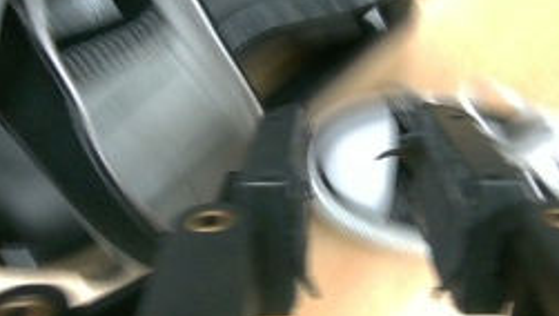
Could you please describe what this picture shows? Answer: A blurry close-up shows dark gripper fingers above a light tan surface, with a round white-centred object between them and a grey and black item to the left.
Need the closer of point (47, 107) and the point at (357, 176) to the camera. Answer: point (47, 107)
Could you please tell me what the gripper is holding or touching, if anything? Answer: A white and grey rounded object is between the gripper's fingers, but the blur makes it unclear whether they are touching it.
At what distance from the camera does point (38, 50) appear, in mm? Answer: around 190 mm
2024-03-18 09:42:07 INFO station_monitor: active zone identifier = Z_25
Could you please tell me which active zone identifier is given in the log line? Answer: The active zone identifier is Z_25.
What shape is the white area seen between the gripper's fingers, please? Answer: Rounded, roughly oval
Can you measure point (517, 41) to the point at (357, 176), in mm? Answer: around 162 mm
